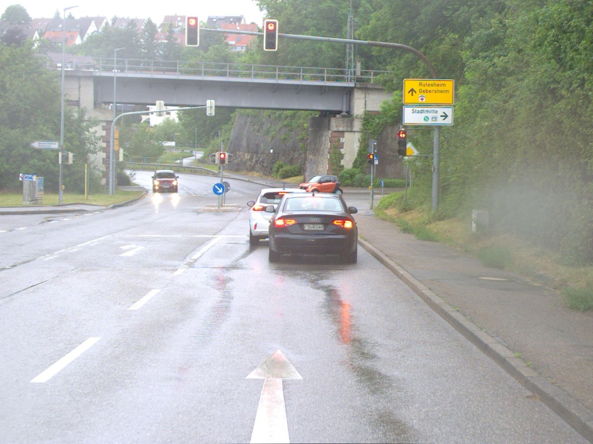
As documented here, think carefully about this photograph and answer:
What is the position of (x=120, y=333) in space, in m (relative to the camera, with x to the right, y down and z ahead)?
(-1.84, 1.16, 13.31)

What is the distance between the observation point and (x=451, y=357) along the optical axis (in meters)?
11.8

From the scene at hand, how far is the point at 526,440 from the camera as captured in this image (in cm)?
790

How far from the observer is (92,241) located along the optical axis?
107ft

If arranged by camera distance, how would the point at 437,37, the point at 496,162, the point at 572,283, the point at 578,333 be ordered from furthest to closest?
the point at 437,37 → the point at 496,162 → the point at 572,283 → the point at 578,333

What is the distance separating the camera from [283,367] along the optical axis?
11.1 m

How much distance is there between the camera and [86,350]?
12.0m

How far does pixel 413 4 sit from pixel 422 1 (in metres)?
3.64

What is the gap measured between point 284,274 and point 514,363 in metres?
11.1

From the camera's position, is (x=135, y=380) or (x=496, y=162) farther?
(x=496, y=162)

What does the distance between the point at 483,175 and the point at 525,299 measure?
19.5 m

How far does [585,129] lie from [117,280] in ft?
28.3

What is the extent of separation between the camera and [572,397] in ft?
29.8

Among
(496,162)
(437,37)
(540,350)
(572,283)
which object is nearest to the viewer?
(540,350)

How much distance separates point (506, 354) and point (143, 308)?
6057mm

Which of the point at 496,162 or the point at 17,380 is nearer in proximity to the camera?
the point at 17,380

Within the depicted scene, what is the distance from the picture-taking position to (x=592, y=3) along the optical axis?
19342mm

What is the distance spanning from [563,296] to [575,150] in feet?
18.7

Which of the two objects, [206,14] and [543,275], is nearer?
[543,275]

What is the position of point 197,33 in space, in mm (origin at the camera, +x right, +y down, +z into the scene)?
(-3086, -5825, 39557)

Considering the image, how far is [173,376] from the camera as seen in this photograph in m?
10.5

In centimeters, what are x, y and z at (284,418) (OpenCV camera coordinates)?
(-8, 134, 873)

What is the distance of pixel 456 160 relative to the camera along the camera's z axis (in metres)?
43.5
